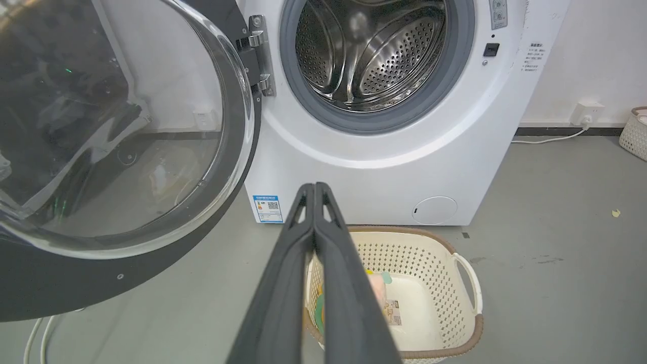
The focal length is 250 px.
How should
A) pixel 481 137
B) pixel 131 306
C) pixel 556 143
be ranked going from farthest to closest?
1. pixel 556 143
2. pixel 131 306
3. pixel 481 137

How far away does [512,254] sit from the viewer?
25.33 inches

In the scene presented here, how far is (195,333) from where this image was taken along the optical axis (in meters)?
0.536

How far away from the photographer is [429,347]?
477 millimetres

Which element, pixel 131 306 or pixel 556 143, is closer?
pixel 131 306

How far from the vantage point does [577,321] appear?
50.1cm

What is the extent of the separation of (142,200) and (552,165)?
1283 millimetres

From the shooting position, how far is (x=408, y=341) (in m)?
0.491

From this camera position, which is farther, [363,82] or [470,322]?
[363,82]

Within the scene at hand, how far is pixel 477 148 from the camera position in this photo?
0.525 metres

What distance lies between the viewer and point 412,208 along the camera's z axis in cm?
65.2

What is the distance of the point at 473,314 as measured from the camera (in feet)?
1.299

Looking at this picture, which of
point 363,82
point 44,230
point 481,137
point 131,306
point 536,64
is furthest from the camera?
point 363,82

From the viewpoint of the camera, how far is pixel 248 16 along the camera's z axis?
0.419 meters

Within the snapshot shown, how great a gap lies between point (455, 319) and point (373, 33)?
76.9cm

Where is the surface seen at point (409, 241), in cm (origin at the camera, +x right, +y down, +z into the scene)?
(19.7, 14.8, 54.5)

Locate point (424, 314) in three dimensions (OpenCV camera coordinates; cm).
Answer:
(22.8, 30.6, 53.2)

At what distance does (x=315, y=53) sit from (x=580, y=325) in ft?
3.154

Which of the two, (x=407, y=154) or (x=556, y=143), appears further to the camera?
(x=556, y=143)

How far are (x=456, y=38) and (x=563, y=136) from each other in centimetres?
105.8

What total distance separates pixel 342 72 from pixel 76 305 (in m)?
0.823

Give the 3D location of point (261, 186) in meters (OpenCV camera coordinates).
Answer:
(-0.155, 0.030, 0.638)

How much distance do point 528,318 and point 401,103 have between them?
21.67 inches
